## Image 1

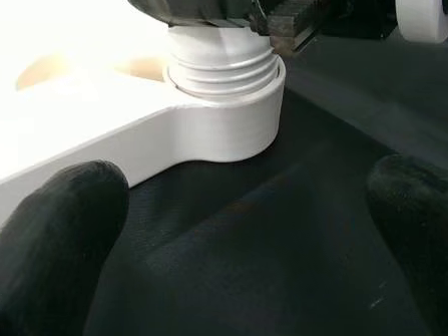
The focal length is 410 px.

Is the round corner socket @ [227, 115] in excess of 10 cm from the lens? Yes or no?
yes
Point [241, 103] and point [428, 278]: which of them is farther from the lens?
point [241, 103]
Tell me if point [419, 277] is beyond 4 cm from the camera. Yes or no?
yes
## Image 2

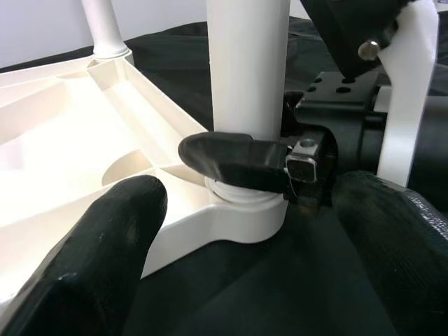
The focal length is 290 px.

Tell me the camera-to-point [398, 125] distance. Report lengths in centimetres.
9.5
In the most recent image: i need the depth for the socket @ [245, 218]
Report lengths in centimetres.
16.2
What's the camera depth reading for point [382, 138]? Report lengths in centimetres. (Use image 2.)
10.4
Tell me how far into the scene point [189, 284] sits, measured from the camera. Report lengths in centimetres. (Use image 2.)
15.9
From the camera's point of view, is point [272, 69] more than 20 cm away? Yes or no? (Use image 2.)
no
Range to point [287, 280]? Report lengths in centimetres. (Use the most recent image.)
15.2
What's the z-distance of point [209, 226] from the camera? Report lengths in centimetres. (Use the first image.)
17.7
